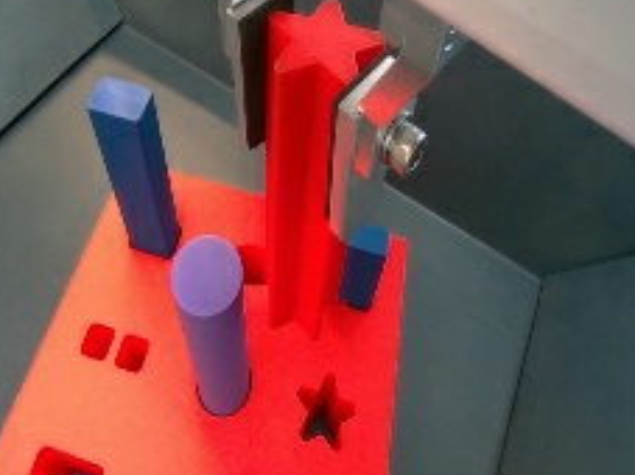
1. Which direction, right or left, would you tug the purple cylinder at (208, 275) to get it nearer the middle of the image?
right
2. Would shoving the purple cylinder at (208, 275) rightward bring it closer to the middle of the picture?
yes
